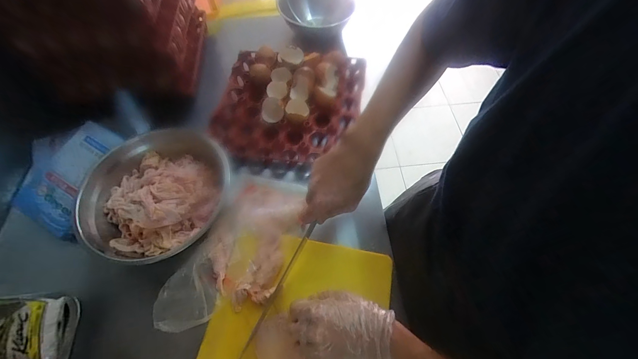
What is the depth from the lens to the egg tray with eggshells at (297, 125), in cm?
57.5
